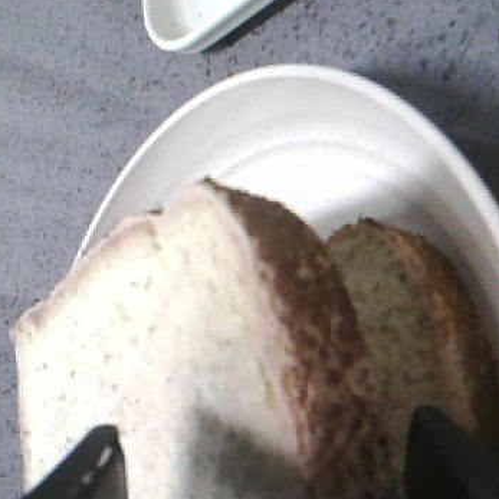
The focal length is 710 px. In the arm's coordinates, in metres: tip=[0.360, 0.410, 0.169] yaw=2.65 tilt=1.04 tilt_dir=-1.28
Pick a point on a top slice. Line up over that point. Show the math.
Top slice: at (177, 381)
Going straight down, the gripper lands at: (275, 471)
Error right in the picture ≈ -0.018 m
Error up in the picture ≈ 0.017 m
Picture right, in the arm's axes = (cos(yaw), sin(yaw)) = (cos(2.65), sin(2.65)) = (-0.882, 0.472)
Picture up, in the arm's axes = (-sin(yaw), cos(yaw)) = (-0.472, -0.882)
Move = error right × picture right + error up × picture up = -0.018 × (-0.882, 0.472) + 0.017 × (-0.472, -0.882) = (0.008, -0.023) m
Goal = tip + move = (0.360, 0.410) + (0.008, -0.023) = (0.368, 0.387) m
Length of the move = √(0.008² + (-0.023)²) = 0.024 m
Lined up before the move (within 0.02 m)? 0.024 ≥ 0.02, so no
